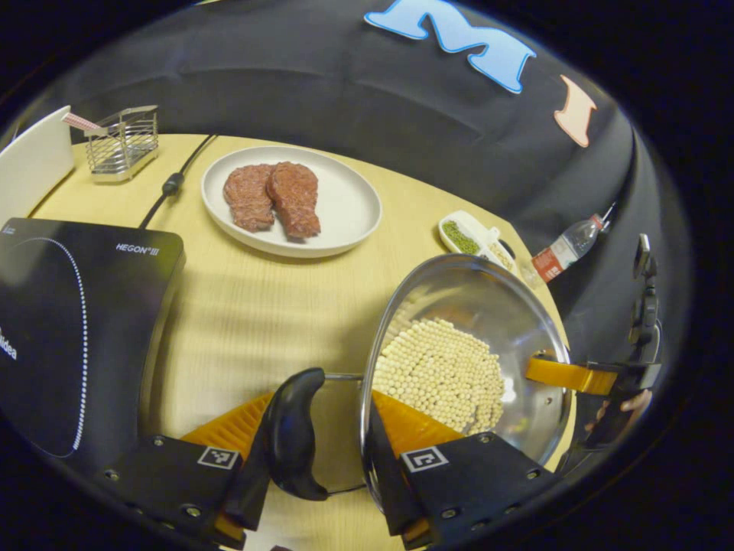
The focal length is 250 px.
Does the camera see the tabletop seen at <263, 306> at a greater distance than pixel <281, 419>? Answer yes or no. Yes.
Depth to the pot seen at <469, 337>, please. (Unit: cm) 26.0
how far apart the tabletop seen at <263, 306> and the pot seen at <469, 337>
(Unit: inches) 8.9
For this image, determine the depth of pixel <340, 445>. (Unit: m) 0.147
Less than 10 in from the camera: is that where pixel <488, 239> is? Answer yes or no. No.
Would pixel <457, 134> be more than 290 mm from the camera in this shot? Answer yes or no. Yes.
